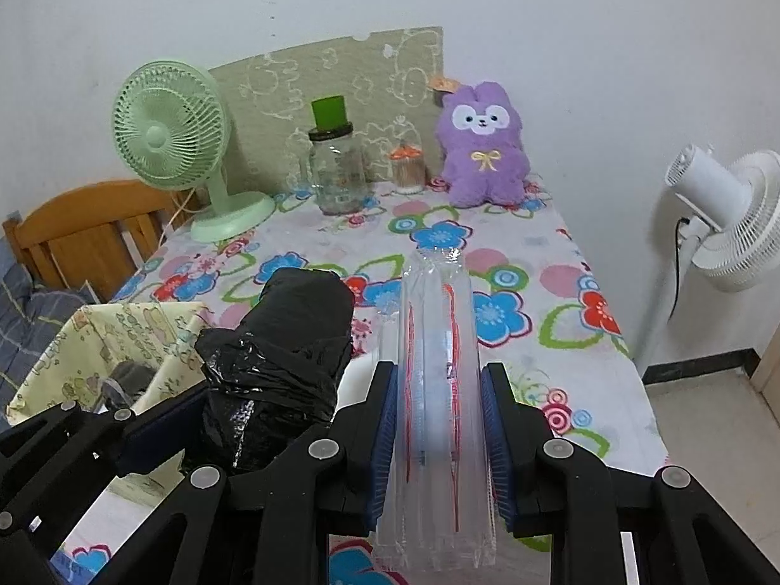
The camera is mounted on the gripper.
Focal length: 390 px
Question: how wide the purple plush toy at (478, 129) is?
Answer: 124 millimetres.

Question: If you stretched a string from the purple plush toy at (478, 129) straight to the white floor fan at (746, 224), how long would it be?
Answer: 492 millimetres.

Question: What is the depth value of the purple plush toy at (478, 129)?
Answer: 576 millimetres.

